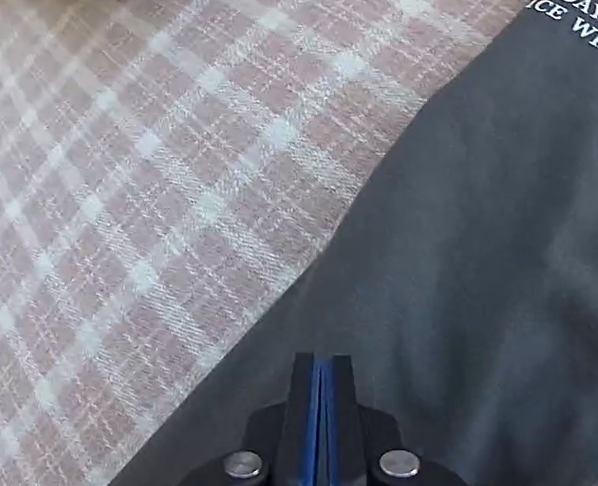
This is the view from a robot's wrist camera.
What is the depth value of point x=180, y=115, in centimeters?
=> 22.5 cm
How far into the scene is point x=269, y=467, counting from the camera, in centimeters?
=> 7.6 cm
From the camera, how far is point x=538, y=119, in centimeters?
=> 15.2 cm
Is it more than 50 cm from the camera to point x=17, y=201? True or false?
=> false
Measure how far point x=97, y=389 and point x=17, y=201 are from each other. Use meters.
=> 0.124 m
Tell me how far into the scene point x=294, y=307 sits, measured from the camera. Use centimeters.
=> 15.8 cm
